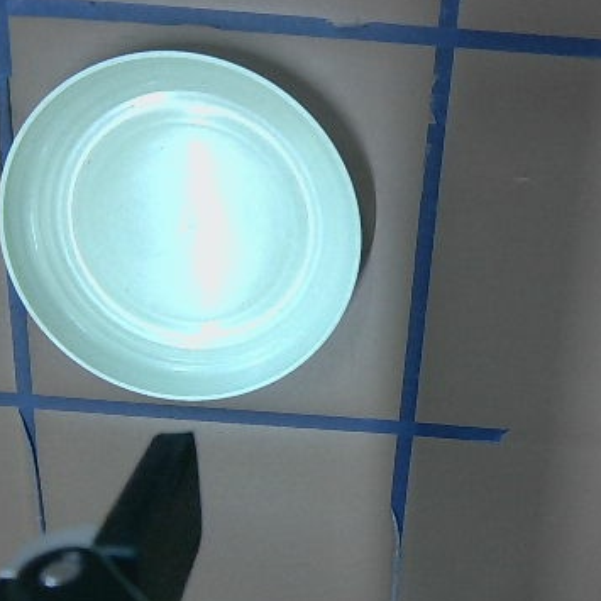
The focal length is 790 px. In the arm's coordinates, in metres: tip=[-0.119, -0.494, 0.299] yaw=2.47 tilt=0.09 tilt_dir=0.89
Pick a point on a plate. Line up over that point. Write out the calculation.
Plate: at (181, 215)
Spot straight below the gripper: (409, 173)
Error right in the picture ≈ -0.126 m
Error up in the picture ≈ -0.020 m
Picture right, in the arm's axes = (cos(yaw), sin(yaw)) = (cos(2.47), sin(2.47)) = (-0.783, 0.622)
Picture up, in the arm's axes = (-sin(yaw), cos(yaw)) = (-0.622, -0.783)
Move = error right * picture right + error up * picture up = -0.126 * (-0.783, 0.622) + (-0.020) * (-0.622, -0.783) = (0.111, -0.063) m
Goal = tip + move = (-0.119, -0.494) + (0.111, -0.063) = (-0.008, -0.557) m
Distance to move = sqrt(0.111^2 + (-0.063)^2) = 0.128 m
Lined up before the move (within 0.02 m)? 0.128 >= 0.02, so no
